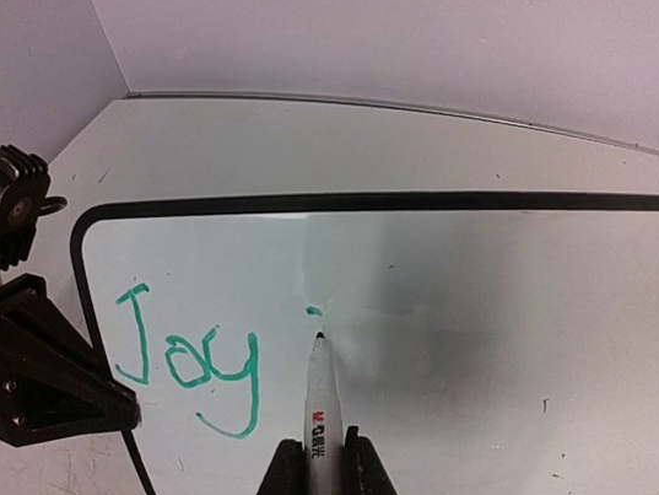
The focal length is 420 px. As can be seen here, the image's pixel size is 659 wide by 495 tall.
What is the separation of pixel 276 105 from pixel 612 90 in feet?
1.455

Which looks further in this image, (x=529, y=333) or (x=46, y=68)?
(x=46, y=68)

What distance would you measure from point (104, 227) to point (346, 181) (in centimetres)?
31.9

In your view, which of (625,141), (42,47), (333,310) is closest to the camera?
(333,310)

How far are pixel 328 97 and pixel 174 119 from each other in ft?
0.746

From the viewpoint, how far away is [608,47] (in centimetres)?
37.8

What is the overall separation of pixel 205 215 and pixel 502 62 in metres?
0.457

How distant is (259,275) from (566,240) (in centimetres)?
10.4

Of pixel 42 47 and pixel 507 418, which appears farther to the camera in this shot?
pixel 42 47

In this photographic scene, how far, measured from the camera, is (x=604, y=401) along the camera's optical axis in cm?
14.6

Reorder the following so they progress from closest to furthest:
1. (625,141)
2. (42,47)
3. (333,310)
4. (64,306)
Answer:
(333,310)
(64,306)
(625,141)
(42,47)

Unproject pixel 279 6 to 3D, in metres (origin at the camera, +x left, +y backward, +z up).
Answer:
(0.065, -0.495, 0.318)

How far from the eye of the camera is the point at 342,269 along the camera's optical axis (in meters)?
0.137

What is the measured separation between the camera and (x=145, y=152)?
529 millimetres

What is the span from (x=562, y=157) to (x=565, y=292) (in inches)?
14.30

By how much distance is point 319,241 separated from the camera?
135mm

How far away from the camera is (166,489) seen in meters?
0.194

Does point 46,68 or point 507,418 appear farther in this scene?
point 46,68

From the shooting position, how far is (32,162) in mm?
144

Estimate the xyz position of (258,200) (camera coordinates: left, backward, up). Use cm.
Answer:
(2.3, -13.5, 1.5)

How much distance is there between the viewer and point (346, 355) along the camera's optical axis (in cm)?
14.9

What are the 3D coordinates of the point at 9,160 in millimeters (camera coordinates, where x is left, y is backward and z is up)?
(127, -132, 35)

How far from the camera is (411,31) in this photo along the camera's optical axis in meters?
0.466
